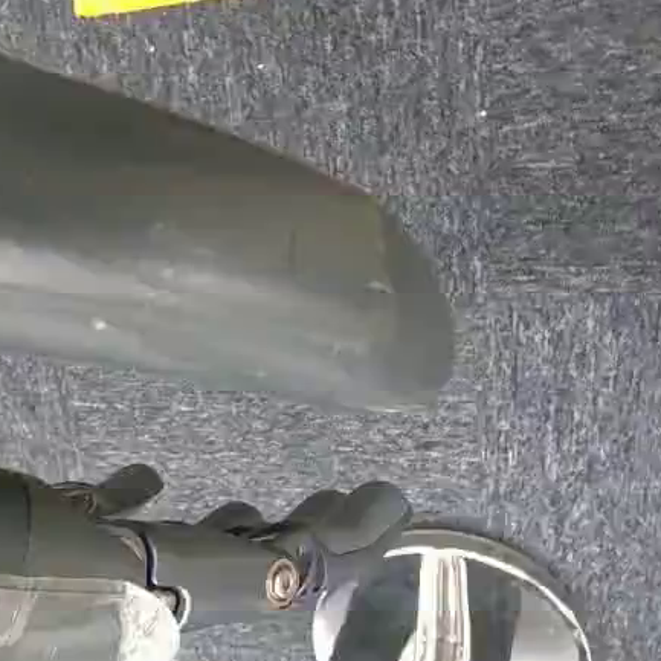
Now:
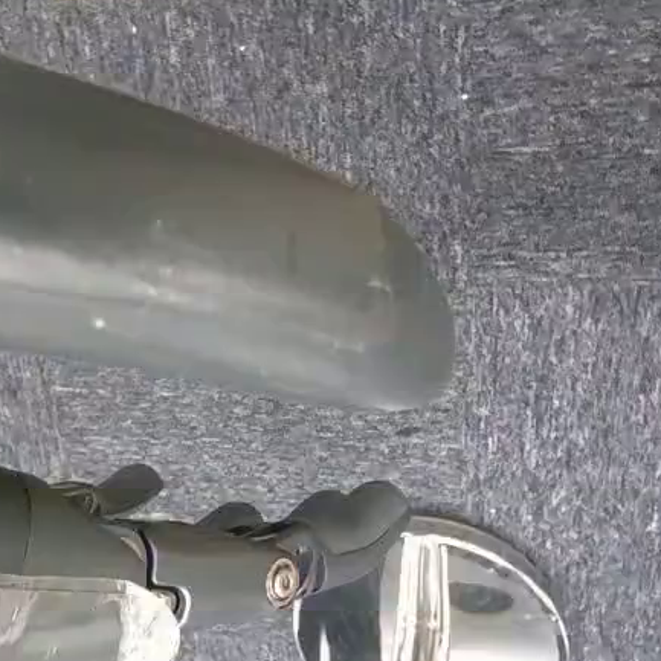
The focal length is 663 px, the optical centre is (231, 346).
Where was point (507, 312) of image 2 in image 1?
[527, 326]
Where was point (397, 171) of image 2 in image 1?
[416, 187]
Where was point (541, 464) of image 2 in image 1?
[561, 478]
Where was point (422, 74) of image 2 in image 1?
[440, 91]
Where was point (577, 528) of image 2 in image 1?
[599, 542]
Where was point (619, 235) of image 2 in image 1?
[639, 250]
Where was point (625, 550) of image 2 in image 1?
[647, 563]
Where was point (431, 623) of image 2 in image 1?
[451, 637]
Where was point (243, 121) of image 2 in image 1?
[261, 138]
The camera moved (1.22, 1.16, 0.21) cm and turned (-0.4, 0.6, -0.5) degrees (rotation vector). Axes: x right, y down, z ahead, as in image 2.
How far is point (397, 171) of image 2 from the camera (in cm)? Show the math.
In image 1: (416, 187)
Lens distortion: small
Without the rotation = (416, 187) rotated by (0.4, -0.6, 0.5) degrees = (410, 184)
Disparity in x = 410 - 397 = 13 px
Pixels from centre = 410 - 231 = 179 px
Depth = (focal length * move right - pixels from centre * move ahead) / disparity = (663 * 1.22 - 179 * 0.21) / 13 = (808.86 - 37.59) / 13 = 771.27 / 13 = 59.3 cm
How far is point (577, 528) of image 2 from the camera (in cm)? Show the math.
In image 1: (599, 542)
Lens distortion: small
Without the rotation = (599, 542) rotated by (0.4, -0.6, 0.5) degrees = (588, 539)
Disparity in x = 588 - 577 = 11 px
Pixels from centre = 588 - 231 = 357 px
Depth = (focal length * move right - pixels from centre * move ahead) / disparity = (663 * 1.22 - 357 * 0.21) / 11 = (808.86 - 74.97) / 11 = 733.89 / 11 = 66.7 cm
